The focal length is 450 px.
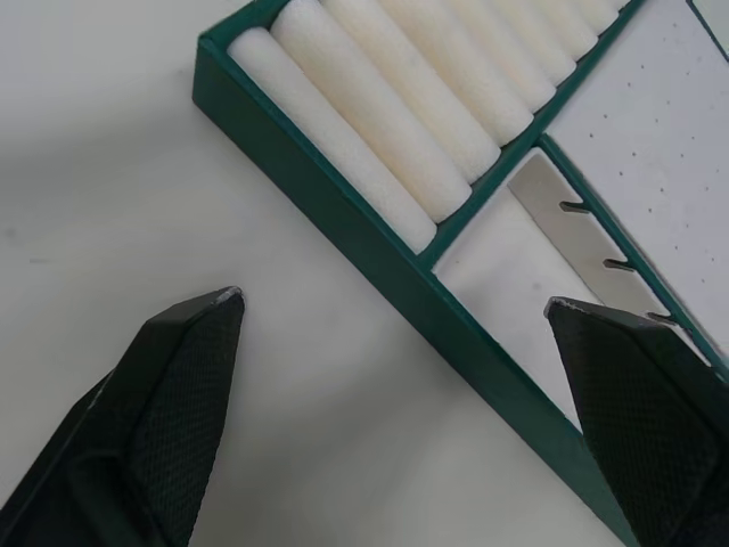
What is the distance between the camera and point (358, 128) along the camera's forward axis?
105 millimetres

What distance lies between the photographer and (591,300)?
0.477 feet

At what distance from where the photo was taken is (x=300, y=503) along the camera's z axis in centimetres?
9.8

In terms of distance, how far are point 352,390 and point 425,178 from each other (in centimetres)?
5.4

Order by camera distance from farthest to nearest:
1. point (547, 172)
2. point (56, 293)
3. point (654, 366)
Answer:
1. point (547, 172)
2. point (56, 293)
3. point (654, 366)

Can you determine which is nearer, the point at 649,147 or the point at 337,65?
the point at 337,65

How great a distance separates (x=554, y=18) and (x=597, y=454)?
0.122m

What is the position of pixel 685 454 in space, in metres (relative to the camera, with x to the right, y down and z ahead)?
(0.045, 0.024, 0.061)

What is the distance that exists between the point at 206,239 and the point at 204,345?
0.031m

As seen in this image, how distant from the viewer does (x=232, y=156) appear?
4.15 inches

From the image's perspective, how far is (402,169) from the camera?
4.19 inches

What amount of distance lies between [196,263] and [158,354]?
0.035 meters

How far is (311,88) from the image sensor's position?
0.321 feet

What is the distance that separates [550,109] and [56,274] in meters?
0.126

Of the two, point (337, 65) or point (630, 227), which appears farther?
point (630, 227)

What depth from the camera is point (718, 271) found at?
0.144 metres

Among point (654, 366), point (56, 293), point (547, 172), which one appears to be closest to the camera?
point (654, 366)

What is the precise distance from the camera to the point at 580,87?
12.8 cm

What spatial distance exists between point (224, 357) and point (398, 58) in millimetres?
81

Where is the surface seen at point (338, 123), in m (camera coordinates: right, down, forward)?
(-0.005, -0.034, 0.099)

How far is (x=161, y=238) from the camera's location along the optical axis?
0.096 meters

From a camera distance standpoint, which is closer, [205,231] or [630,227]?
[205,231]

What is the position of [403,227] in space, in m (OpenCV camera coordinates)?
(0.009, -0.011, 0.098)
